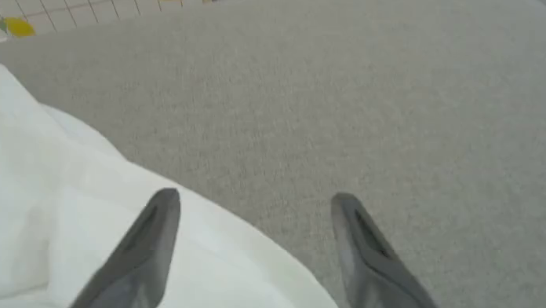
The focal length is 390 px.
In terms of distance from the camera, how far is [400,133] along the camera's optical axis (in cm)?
25.2

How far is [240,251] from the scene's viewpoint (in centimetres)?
18.4

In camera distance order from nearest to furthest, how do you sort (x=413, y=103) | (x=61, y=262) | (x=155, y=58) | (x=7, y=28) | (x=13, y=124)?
(x=61, y=262) → (x=13, y=124) → (x=413, y=103) → (x=155, y=58) → (x=7, y=28)

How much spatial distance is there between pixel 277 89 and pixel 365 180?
98 millimetres

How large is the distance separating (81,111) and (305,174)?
0.18m

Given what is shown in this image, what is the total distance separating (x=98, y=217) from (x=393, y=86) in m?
0.21

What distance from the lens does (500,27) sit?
1.093 feet

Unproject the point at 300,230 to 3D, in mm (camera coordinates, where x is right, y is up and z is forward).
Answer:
(14, -41, 204)

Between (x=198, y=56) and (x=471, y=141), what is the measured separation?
8.30 inches

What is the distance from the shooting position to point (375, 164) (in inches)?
9.24

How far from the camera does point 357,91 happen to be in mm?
280

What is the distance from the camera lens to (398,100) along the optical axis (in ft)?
0.90

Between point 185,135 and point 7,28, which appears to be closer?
point 185,135

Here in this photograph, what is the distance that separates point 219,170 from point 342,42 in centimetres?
16.0

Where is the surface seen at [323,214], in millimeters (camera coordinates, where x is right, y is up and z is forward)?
(27, -33, 211)

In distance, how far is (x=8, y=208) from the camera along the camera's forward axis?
0.20 meters

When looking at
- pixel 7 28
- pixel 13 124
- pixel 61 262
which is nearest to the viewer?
pixel 61 262

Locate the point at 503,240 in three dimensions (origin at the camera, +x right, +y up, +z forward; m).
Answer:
(0.116, -0.044, 0.202)

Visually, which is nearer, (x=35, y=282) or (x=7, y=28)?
(x=35, y=282)

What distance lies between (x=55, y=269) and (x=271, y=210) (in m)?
0.11

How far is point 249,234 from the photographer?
192 millimetres

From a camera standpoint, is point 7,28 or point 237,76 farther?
point 7,28

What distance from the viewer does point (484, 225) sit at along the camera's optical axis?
20.8 centimetres
